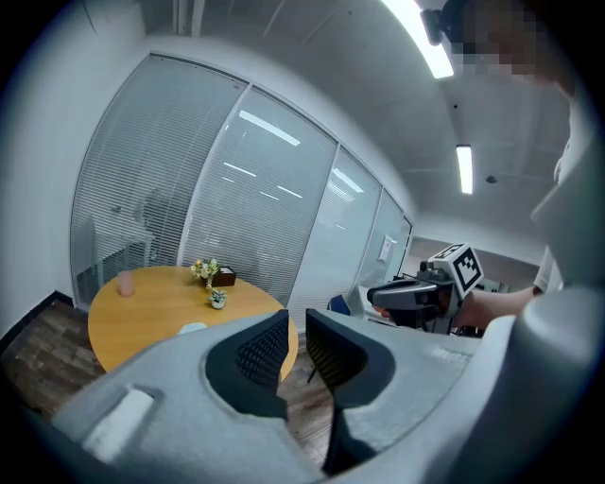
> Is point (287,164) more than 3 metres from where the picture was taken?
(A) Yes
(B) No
B
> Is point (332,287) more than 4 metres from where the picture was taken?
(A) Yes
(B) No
B
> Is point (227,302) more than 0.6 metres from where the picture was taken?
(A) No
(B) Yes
B
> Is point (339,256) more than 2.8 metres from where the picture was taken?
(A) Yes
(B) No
B
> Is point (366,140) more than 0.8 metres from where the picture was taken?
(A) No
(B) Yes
B
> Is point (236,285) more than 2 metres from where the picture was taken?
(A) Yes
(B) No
B
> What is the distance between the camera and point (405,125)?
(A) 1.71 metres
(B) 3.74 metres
A
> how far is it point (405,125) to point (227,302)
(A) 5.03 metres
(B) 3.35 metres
B
